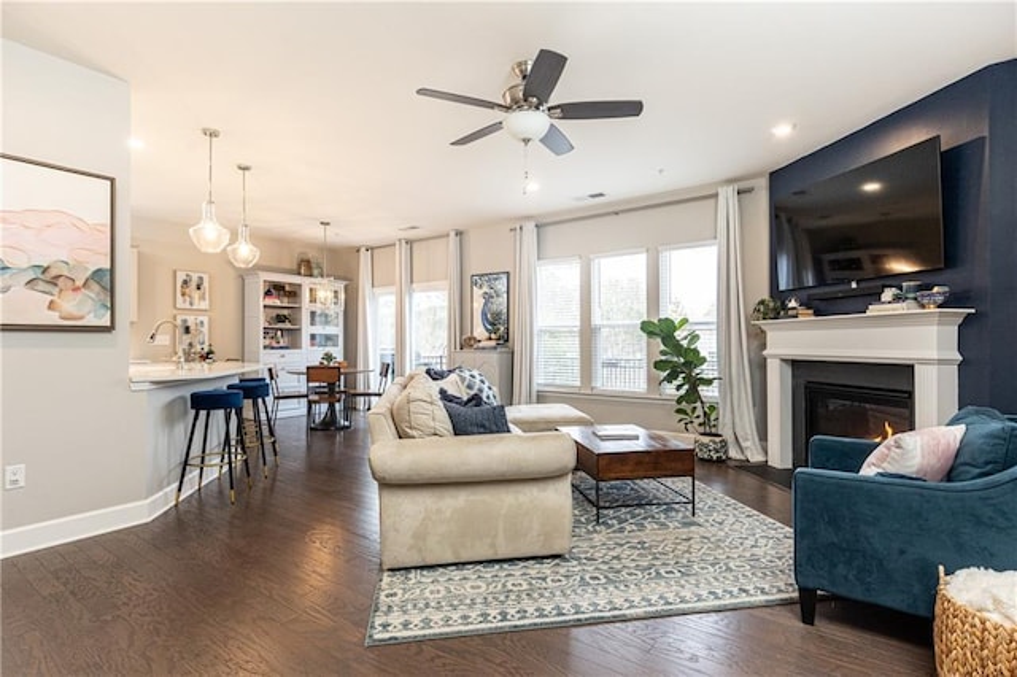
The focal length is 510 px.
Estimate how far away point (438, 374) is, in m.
4.102
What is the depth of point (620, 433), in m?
3.826
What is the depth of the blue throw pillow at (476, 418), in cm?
292.4
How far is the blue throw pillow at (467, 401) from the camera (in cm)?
319.7
